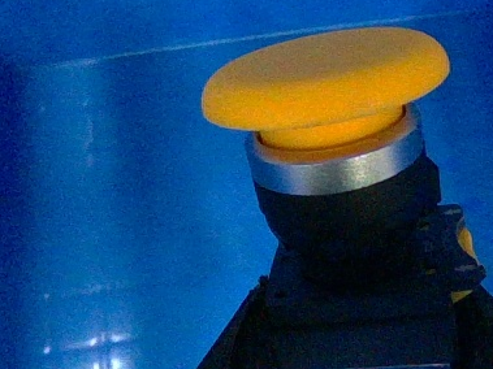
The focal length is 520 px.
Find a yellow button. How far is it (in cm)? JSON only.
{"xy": [320, 90], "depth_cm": 7.2}
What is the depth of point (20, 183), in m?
0.257
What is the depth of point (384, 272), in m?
0.086
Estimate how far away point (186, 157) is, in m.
0.261
